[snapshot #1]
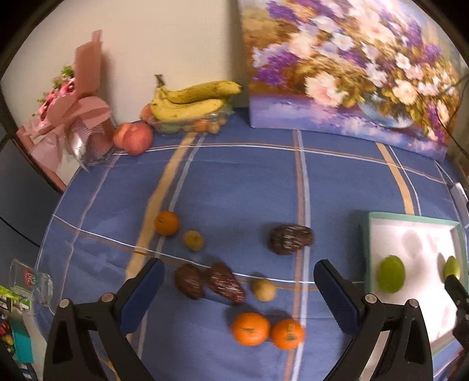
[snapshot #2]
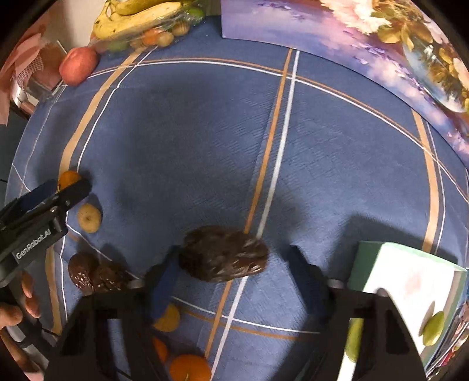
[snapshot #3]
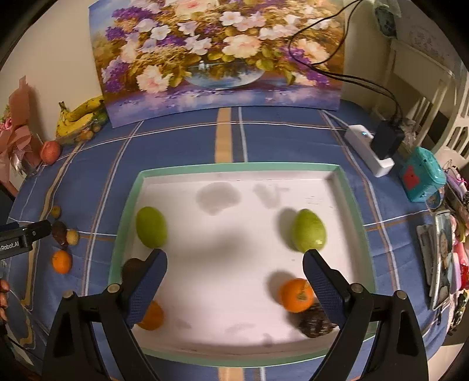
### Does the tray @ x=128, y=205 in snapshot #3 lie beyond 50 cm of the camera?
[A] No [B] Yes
[A] No

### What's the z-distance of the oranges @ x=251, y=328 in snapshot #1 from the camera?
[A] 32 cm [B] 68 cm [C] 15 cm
[C] 15 cm

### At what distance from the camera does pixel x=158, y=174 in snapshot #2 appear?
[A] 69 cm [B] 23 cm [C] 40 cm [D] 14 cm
[D] 14 cm

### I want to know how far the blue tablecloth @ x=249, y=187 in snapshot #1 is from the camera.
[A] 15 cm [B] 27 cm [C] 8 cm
[B] 27 cm

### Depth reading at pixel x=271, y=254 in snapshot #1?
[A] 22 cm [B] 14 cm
[A] 22 cm

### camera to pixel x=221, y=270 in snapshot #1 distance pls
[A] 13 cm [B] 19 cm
[B] 19 cm

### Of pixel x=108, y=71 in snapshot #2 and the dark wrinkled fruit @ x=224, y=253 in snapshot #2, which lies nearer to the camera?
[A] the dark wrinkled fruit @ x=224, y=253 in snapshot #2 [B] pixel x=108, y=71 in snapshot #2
[A] the dark wrinkled fruit @ x=224, y=253 in snapshot #2

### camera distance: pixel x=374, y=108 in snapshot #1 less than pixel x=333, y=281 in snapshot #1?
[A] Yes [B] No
[B] No

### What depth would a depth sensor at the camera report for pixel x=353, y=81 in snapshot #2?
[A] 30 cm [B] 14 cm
[B] 14 cm

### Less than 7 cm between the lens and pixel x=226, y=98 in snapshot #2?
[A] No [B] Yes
[A] No

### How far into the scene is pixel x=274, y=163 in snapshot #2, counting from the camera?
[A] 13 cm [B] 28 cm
[A] 13 cm

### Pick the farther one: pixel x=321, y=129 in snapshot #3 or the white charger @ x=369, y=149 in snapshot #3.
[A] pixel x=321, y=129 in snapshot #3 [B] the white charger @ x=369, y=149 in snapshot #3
[A] pixel x=321, y=129 in snapshot #3

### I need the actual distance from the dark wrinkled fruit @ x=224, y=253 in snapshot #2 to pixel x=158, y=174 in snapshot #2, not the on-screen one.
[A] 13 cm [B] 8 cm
[B] 8 cm

